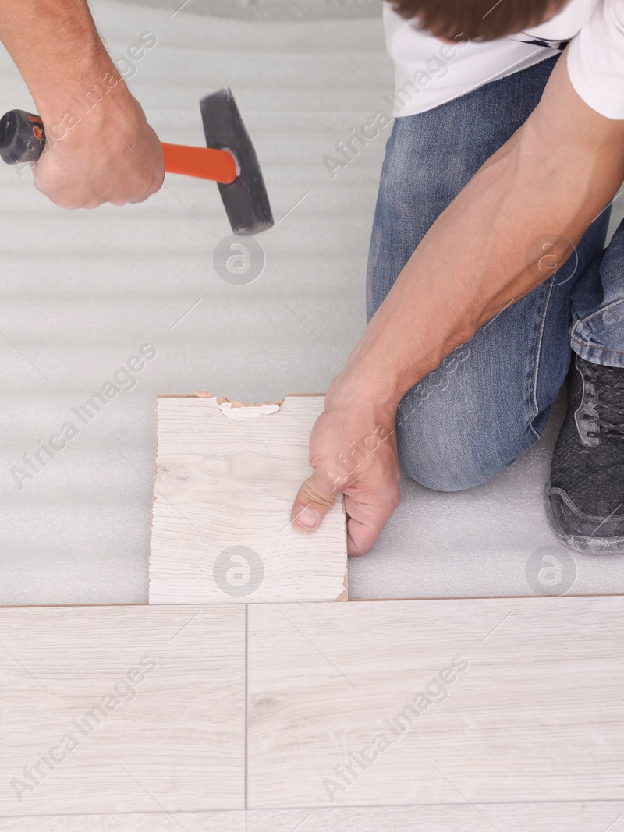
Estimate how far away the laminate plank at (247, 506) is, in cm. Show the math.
Opposite edges: (213, 396), (213, 603)
True size: about 26.8 cm
Size in pixels = 603 - 396 = 207 px
Focal length: about 930 px
Depth = focal length * true size / size in pixels = 930 * 26.8 / 207 = 120.4 cm
